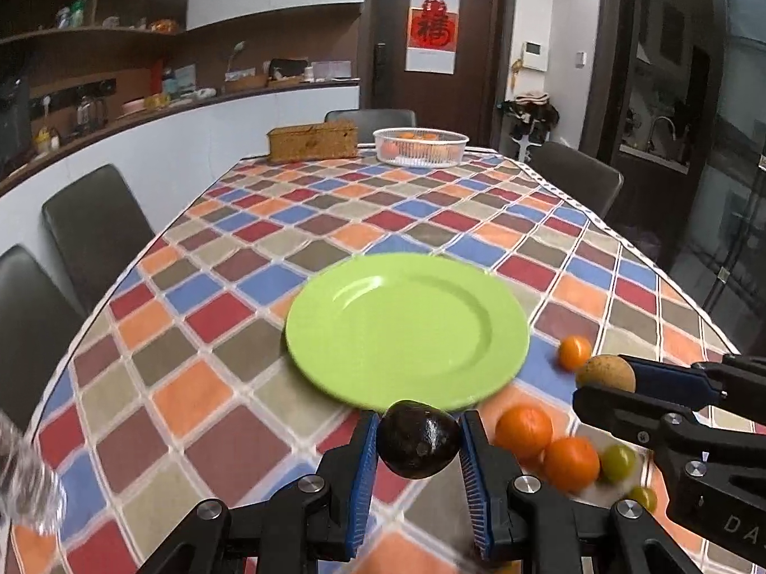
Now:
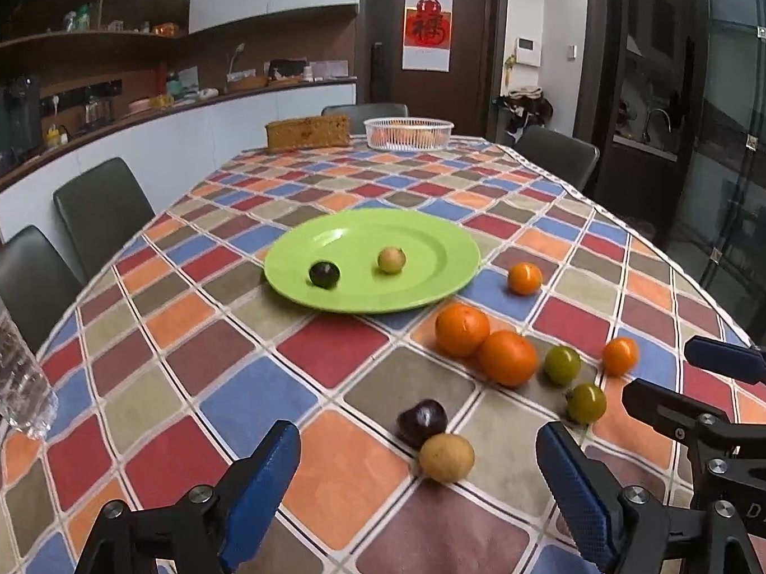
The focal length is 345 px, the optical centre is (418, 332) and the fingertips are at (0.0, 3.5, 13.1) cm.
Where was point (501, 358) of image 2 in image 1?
[566, 466]
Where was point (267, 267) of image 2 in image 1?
[289, 331]
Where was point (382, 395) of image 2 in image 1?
[445, 511]
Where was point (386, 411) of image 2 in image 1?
[451, 529]
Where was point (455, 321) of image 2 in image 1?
[521, 428]
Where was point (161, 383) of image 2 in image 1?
[185, 488]
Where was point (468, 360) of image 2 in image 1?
[527, 459]
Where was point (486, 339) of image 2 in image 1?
[549, 445]
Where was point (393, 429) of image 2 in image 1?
[461, 549]
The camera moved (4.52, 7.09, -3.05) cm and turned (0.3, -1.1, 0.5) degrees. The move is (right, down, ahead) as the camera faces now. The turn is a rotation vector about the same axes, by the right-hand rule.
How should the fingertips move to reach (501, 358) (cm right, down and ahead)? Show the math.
Same point in image 1: (566, 466)
Lens distortion: too large to triangulate
Estimated depth ≈ 21.8 cm
Right of the camera ≈ 5.4 cm
Down from the camera ≈ 1.7 cm
Offset = (right, down, depth) − fingertips = (5.4, 1.7, 21.8) − (0.0, 3.5, 13.1) = (5.4, -1.8, 8.7) cm
Between the fingers? no
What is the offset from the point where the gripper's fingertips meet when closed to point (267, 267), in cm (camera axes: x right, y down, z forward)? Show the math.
Same point in image 1: (289, 331)
Lens distortion: too large to triangulate
Estimated depth ≈ 30.9 cm
Right of the camera ≈ -14.6 cm
Down from the camera ≈ -6.4 cm
Offset = (right, down, depth) − fingertips = (-14.6, -6.4, 30.9) − (0.0, 3.5, 13.1) = (-14.6, -9.9, 17.8) cm
Between the fingers? no
